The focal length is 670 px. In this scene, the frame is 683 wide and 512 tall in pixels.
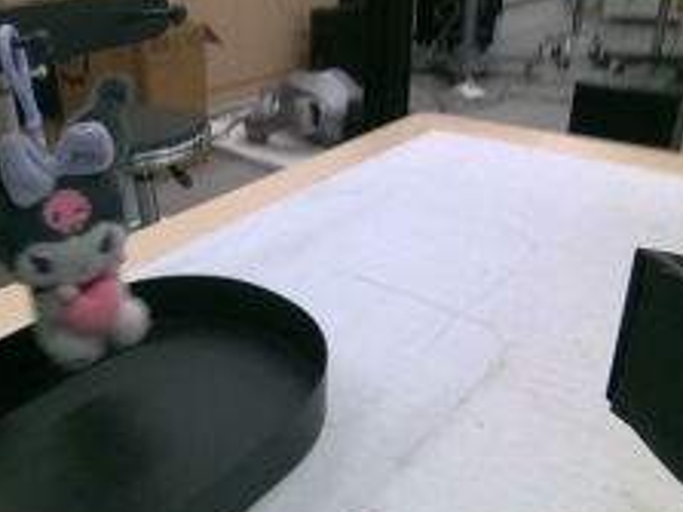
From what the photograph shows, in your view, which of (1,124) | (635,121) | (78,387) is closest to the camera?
(78,387)

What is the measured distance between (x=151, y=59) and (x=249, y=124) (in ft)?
1.877

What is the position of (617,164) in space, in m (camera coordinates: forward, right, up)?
(0.653, 0.247, 0.085)

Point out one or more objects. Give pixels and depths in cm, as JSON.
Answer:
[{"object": "tray", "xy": [191, 436], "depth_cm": 31.4}, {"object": "plush toy", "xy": [56, 240], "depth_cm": 27.4}]

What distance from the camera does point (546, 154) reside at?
675mm

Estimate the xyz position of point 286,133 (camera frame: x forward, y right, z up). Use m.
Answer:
(2.623, -0.223, 0.485)

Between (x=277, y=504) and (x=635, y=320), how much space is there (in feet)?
0.712

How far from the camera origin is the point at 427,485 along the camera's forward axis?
298 millimetres

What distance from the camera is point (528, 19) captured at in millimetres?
4948

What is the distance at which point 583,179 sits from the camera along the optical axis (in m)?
0.621

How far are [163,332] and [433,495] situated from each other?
0.179 m

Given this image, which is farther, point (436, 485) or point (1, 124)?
point (1, 124)

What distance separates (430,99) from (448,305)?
2.989 meters

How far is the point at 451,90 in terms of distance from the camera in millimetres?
3430

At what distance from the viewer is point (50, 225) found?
271 mm

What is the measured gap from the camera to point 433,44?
12.549 feet

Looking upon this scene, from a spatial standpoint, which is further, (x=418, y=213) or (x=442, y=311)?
(x=418, y=213)

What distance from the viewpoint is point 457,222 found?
53.6 centimetres
